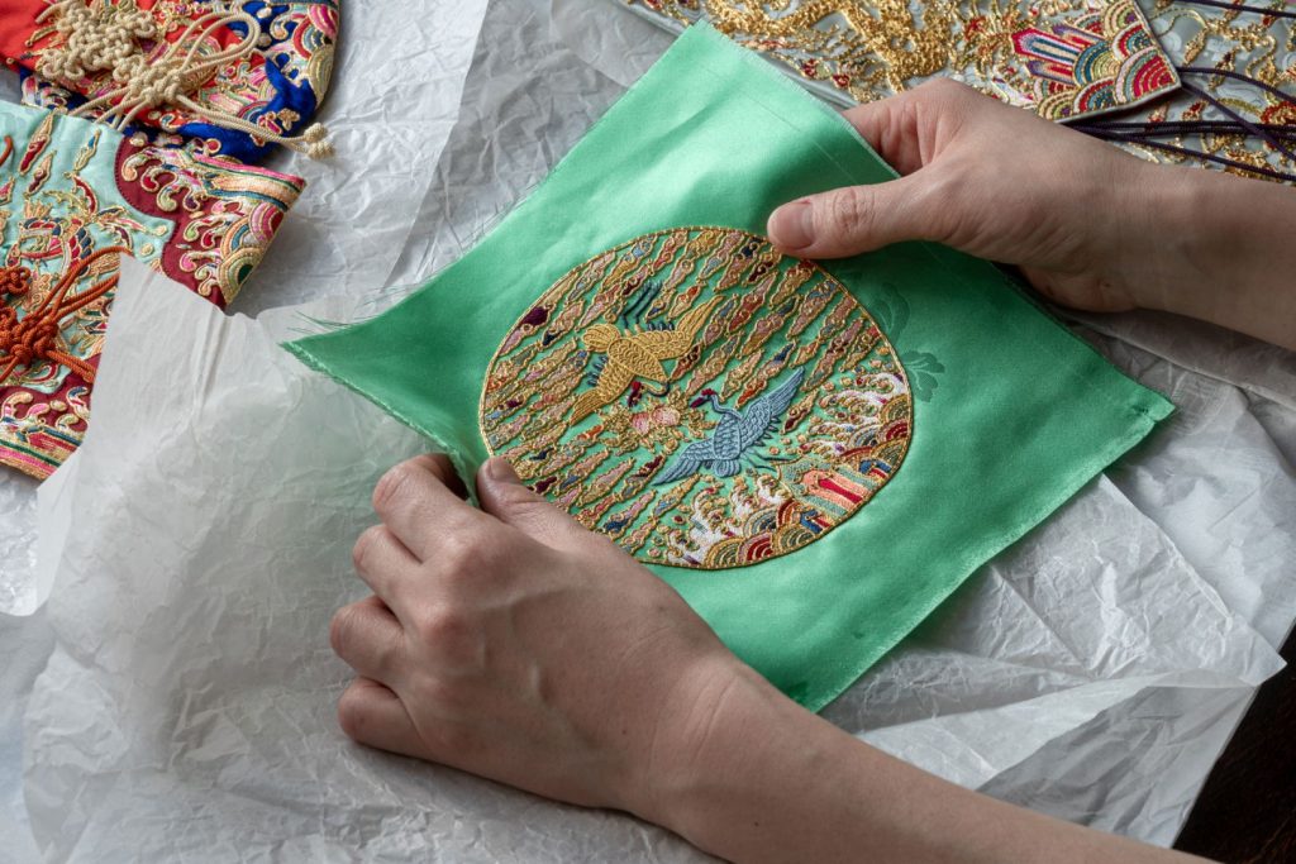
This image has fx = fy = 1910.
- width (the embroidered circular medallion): 0.14 m
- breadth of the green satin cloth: 0.21 m
